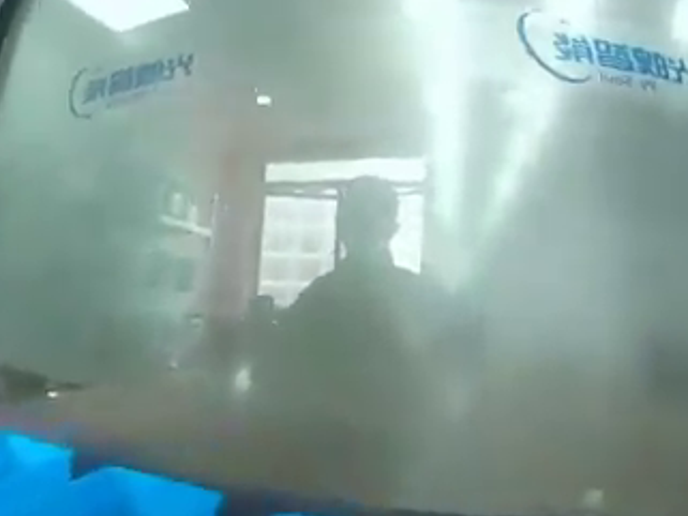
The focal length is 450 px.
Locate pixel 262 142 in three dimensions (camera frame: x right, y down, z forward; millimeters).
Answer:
(-92, -138, 519)

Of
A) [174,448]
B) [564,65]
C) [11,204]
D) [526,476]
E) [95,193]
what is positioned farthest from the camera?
[11,204]

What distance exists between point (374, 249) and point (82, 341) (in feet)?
1.375

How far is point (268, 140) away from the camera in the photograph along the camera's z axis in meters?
0.517

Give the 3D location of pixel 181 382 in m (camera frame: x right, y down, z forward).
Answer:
(-0.197, 0.149, 0.512)

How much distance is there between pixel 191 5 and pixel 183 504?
64.0cm

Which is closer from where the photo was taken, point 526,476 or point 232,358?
point 526,476

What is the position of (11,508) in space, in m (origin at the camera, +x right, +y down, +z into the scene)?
(-0.229, 0.167, 0.216)

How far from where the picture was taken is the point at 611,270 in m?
0.422

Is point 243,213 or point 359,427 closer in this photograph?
point 359,427

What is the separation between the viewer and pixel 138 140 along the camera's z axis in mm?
560

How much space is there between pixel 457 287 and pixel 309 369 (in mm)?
180

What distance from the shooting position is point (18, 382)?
22.79 inches

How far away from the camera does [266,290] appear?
1.637 ft

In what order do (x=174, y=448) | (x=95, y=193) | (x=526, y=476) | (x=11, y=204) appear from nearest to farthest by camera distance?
1. (x=526, y=476)
2. (x=174, y=448)
3. (x=95, y=193)
4. (x=11, y=204)

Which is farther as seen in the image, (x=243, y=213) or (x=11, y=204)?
(x=11, y=204)

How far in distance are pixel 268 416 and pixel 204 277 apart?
18.0 centimetres

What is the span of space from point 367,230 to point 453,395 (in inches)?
7.61

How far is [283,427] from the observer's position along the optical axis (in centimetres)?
47.9

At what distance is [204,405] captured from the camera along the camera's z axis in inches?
19.76

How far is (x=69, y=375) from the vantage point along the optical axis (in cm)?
55.3

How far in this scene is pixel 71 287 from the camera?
22.21 inches

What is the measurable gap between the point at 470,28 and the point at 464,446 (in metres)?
0.472
